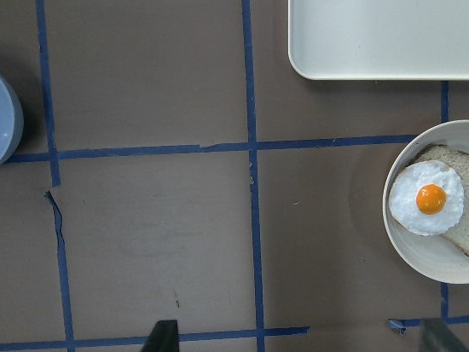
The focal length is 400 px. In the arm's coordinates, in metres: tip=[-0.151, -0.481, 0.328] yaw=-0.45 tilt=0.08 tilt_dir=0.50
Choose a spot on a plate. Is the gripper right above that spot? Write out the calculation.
Plate: pixel (432, 268)
Spot straight below the gripper: (264, 222)
Offset right in the image ~ 0.206 m
Offset up in the image ~ -0.061 m
Image right, in the arm's axes = (cos(yaw), sin(yaw)) = (cos(-0.45), sin(-0.45)) = (0.900, -0.435)
Image up, in the arm's axes = (-sin(yaw), cos(yaw)) = (0.435, 0.900)
Move = offset right * image right + offset up * image up = 0.206 * (0.900, -0.435) + (-0.061) * (0.435, 0.900) = (0.159, -0.145) m
Target = tip + move = (-0.151, -0.481) + (0.159, -0.145) = (0.008, -0.626) m
Distance to move = sqrt(0.159**2 + (-0.145)**2) = 0.215 m
Lined up (within 0.02 m)? 0.215 >= 0.02, so no
